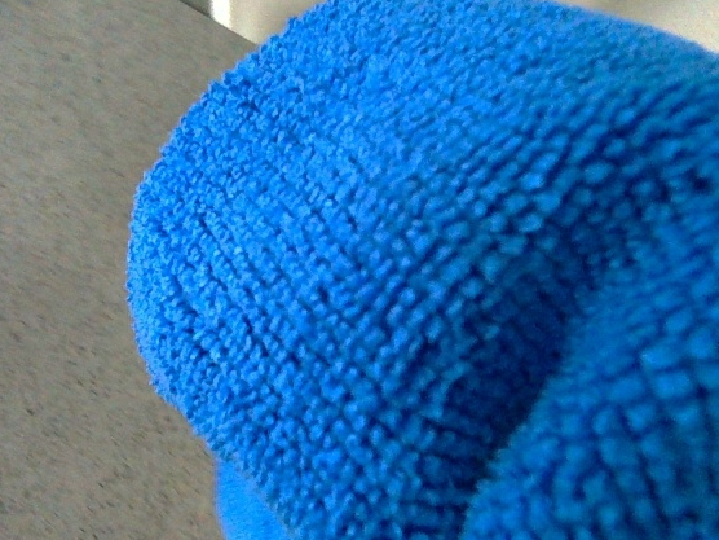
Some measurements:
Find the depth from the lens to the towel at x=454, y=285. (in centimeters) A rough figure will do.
6 cm
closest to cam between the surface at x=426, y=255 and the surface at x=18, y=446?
The surface at x=426, y=255
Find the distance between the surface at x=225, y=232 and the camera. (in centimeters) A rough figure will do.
8 cm
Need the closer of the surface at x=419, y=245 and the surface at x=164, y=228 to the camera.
The surface at x=419, y=245
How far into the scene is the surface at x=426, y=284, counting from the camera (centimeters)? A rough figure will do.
6 cm
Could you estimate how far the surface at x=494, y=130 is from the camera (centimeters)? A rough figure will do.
6 cm
